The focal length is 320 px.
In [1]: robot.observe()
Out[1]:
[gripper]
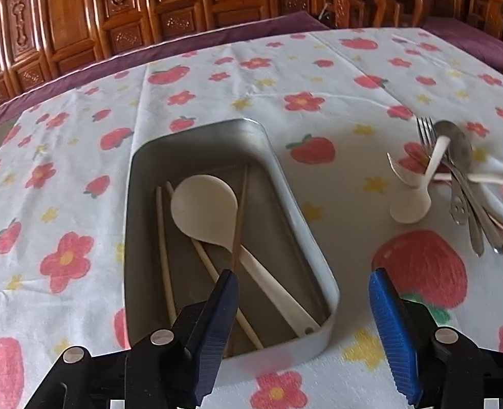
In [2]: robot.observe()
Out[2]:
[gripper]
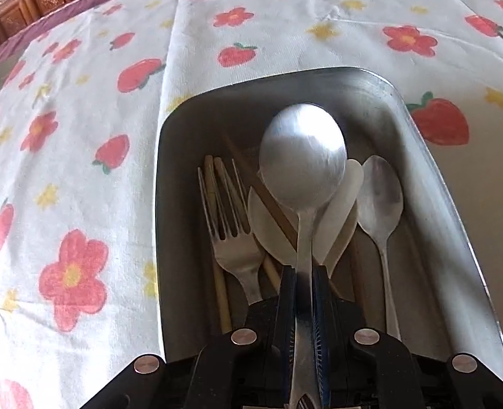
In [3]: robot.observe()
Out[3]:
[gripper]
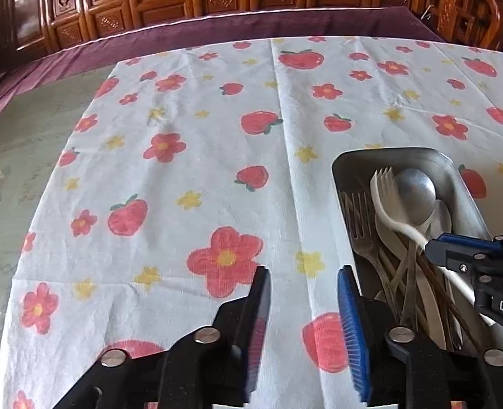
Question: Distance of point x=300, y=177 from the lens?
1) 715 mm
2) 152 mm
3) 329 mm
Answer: 3) 329 mm

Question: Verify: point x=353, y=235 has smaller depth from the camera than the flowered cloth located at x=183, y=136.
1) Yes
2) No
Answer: 1) Yes

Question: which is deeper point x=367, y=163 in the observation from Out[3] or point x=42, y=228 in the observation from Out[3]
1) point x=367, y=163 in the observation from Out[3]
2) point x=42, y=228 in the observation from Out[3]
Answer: 2) point x=42, y=228 in the observation from Out[3]

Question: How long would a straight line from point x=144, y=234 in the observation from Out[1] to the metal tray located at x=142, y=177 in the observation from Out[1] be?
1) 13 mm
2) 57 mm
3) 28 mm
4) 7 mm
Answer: 2) 57 mm

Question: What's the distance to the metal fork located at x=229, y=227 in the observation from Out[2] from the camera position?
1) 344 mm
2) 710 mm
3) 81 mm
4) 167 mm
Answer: 4) 167 mm

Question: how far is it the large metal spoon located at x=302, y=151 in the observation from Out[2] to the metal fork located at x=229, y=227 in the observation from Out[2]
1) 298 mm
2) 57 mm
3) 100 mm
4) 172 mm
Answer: 2) 57 mm

